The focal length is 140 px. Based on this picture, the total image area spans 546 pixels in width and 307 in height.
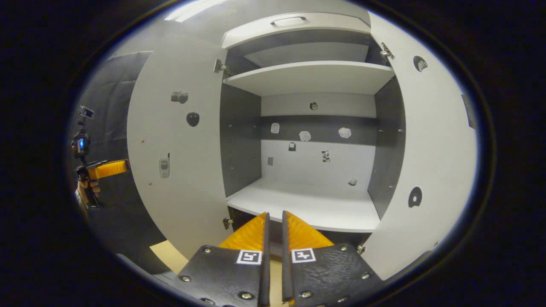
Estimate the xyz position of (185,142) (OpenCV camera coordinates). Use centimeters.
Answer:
(-17.7, -3.3, 23.3)

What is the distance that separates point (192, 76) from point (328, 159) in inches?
18.06

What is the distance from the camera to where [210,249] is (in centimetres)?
6.2

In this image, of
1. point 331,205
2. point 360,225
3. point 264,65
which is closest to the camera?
point 360,225

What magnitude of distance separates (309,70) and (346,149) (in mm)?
282

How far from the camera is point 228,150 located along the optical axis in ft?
1.158

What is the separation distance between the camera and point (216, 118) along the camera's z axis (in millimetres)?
302

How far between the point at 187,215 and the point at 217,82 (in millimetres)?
369

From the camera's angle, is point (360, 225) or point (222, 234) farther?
point (222, 234)

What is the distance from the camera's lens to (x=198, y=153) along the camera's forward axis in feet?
0.873

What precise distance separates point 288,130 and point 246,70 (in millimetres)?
284

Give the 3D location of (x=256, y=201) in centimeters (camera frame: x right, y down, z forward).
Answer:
(-4.5, 13.3, 33.8)

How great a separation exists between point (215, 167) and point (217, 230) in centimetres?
20.4

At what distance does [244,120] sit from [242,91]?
0.349 feet

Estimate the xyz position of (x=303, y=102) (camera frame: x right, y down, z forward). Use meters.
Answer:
(0.100, -0.206, 0.421)

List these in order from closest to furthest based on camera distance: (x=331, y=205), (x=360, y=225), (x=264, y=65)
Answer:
(x=360, y=225) < (x=331, y=205) < (x=264, y=65)

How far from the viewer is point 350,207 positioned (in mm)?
286

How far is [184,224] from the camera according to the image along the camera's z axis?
22.1 cm

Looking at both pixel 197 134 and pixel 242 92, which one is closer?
pixel 197 134

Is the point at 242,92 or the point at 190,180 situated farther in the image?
the point at 242,92

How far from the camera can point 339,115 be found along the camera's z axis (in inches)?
14.82

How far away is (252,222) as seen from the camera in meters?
0.117

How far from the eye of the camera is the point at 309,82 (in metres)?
0.310
